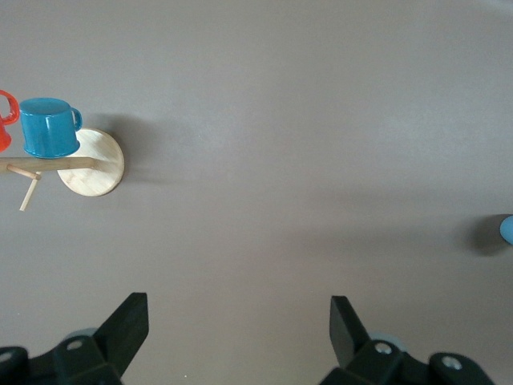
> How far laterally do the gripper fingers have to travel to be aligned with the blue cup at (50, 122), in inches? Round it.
Estimate: 11 in left.
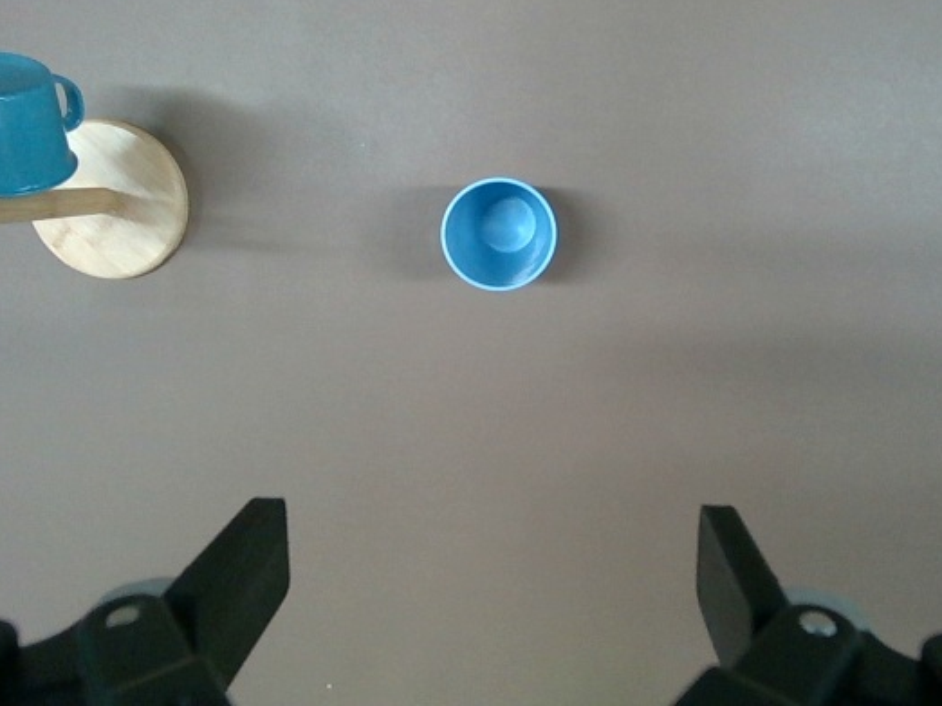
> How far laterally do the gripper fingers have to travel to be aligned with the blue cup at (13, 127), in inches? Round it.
Estimate: 12 in left.
